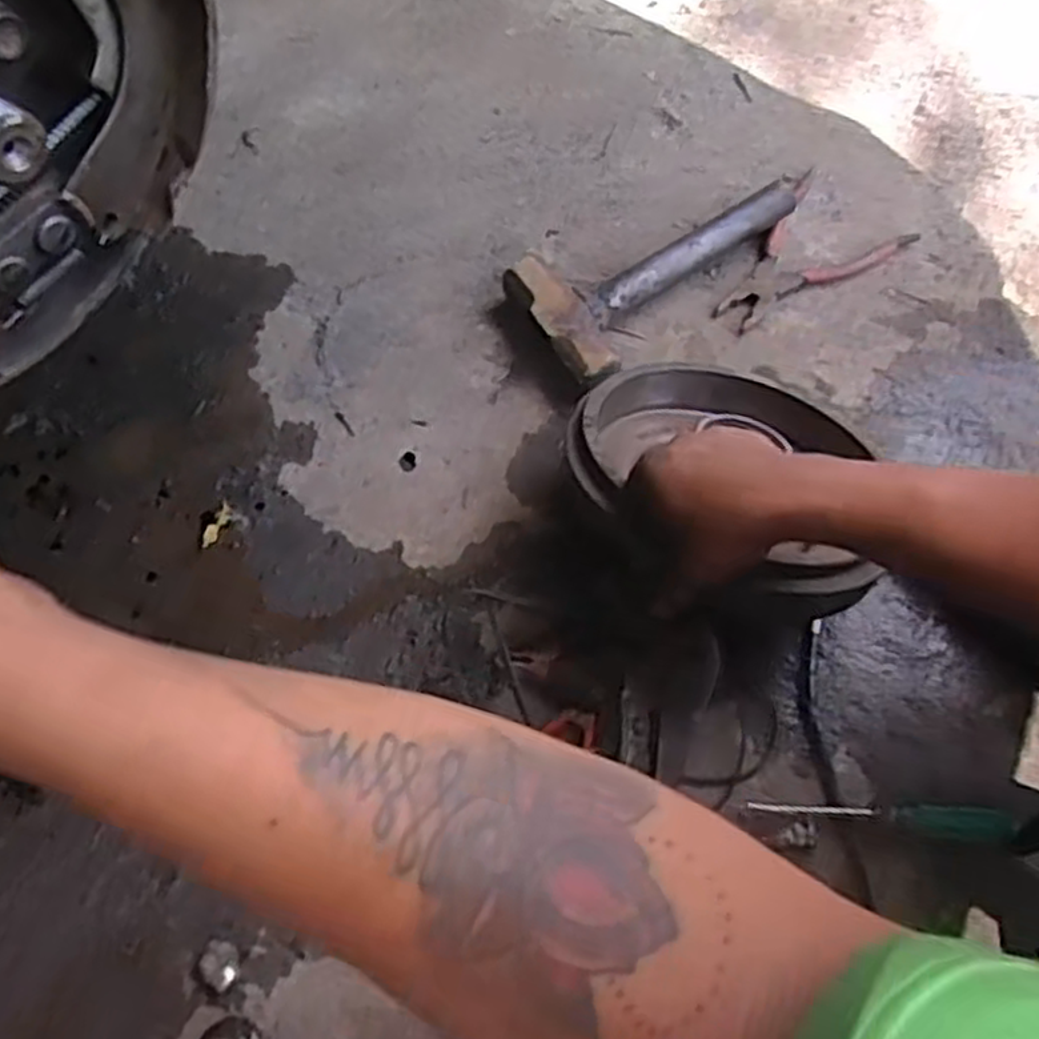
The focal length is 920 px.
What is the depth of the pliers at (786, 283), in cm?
81.0
